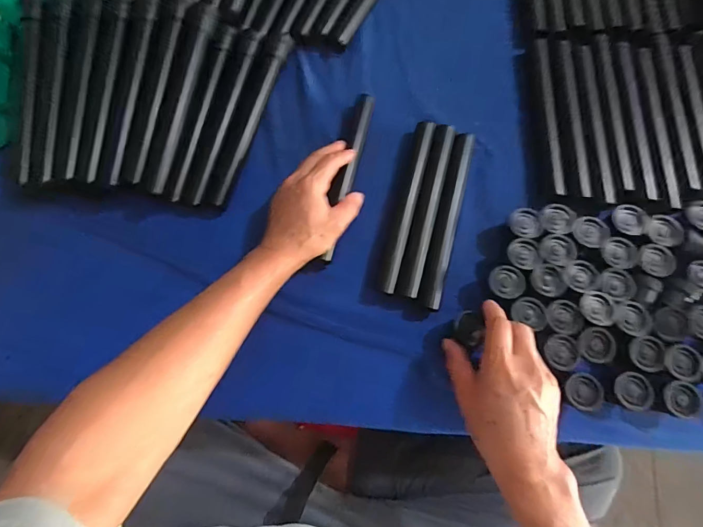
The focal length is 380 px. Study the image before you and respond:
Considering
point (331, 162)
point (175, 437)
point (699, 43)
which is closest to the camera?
point (175, 437)

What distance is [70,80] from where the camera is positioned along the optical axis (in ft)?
1.40

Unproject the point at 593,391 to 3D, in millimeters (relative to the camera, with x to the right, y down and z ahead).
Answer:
(238, 127, 390)

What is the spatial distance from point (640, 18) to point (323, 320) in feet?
1.85

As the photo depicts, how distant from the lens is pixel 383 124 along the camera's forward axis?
0.49 metres

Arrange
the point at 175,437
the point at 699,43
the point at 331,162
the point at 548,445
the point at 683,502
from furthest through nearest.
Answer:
1. the point at 683,502
2. the point at 699,43
3. the point at 331,162
4. the point at 548,445
5. the point at 175,437

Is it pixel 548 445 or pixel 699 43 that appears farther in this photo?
pixel 699 43

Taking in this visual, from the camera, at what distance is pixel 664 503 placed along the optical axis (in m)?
1.03

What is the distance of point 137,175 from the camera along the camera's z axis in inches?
16.42

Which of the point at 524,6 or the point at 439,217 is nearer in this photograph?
the point at 439,217

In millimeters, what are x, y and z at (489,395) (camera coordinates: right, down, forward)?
(118, 114, 335)

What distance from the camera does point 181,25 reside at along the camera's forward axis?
446 mm

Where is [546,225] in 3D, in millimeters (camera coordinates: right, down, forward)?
(214, -42, 429)

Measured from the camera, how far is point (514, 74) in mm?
510

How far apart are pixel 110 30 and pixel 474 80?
0.46 meters

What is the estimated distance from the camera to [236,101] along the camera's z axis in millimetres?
465

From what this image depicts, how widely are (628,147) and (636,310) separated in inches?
7.86

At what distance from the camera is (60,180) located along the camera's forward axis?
1.351ft

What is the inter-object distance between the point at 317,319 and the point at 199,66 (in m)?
0.34

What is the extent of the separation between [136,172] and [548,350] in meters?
0.48

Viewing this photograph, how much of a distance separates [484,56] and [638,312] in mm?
367

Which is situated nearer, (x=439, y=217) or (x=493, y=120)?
(x=439, y=217)

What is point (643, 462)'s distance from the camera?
1.06 m
